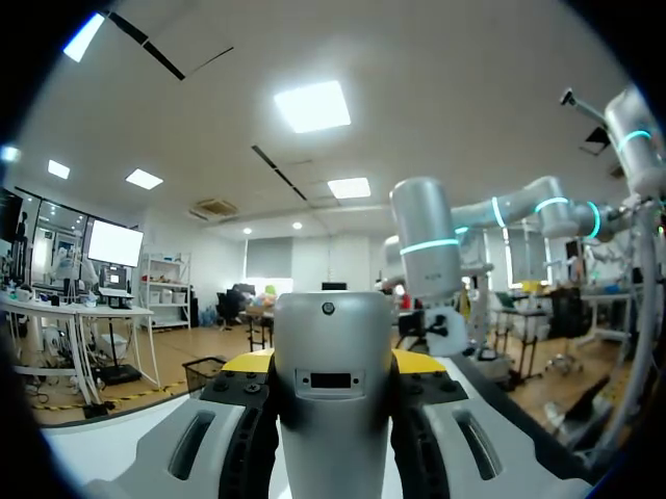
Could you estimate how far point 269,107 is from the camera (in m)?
1.679

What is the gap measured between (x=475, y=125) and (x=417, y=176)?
1.324m

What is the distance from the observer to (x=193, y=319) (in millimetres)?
4198

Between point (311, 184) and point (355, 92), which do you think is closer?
point (355, 92)

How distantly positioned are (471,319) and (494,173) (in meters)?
2.261

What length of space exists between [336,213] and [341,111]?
2.652 metres

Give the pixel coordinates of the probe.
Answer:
(333, 386)

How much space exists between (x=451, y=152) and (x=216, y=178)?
3335 millimetres

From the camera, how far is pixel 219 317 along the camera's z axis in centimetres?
498.8

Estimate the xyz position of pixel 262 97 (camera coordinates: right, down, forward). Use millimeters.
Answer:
(-686, -1462, 1534)

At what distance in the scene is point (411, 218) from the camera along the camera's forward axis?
12.65 inches

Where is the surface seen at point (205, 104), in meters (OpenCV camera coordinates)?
(-1.271, -1.469, 1.444)

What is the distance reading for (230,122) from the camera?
5.819 feet

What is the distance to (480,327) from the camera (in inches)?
74.31

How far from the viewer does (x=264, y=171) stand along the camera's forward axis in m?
2.841

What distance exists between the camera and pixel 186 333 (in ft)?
11.352

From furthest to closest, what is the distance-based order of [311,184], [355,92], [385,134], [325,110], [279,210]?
[279,210], [311,184], [385,134], [325,110], [355,92]

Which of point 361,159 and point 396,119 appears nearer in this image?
point 396,119
